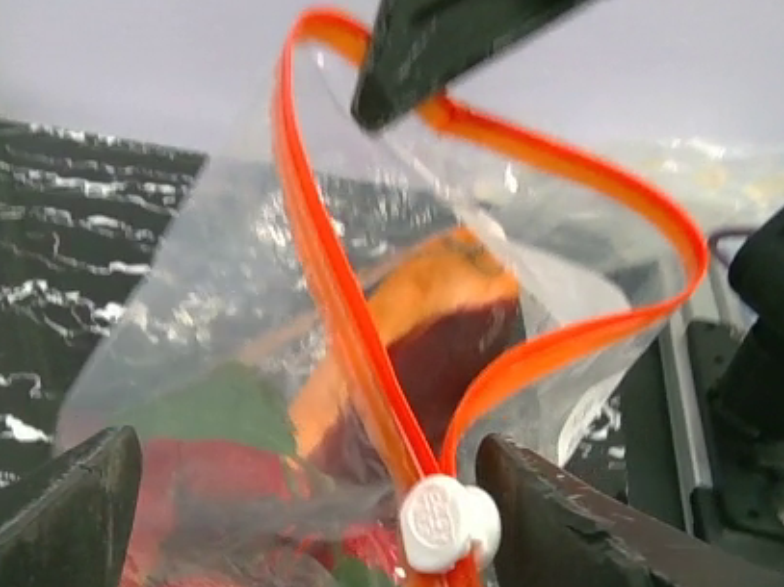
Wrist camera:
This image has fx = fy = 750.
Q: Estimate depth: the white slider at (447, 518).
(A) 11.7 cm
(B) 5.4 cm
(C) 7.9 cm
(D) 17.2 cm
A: (A)
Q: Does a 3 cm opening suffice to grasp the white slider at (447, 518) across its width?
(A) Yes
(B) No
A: (A)
